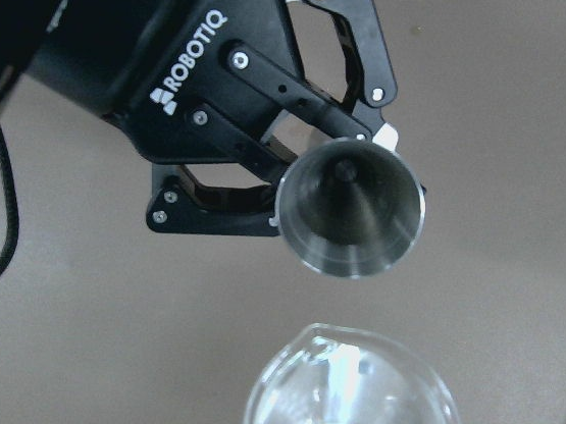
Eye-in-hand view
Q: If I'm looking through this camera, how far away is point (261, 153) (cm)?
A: The z-distance from the camera to point (261, 153) is 17.0 centimetres.
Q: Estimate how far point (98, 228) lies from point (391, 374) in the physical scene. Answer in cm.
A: The straight-line distance between point (391, 374) and point (98, 228) is 26.2 centimetres.
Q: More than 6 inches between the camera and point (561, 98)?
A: yep
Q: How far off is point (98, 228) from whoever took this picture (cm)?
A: The distance from the camera to point (98, 228) is 38.8 centimetres.
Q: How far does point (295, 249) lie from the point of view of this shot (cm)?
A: From the lens, point (295, 249) is about 14.6 centimetres away.
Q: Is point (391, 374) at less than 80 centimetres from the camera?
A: yep
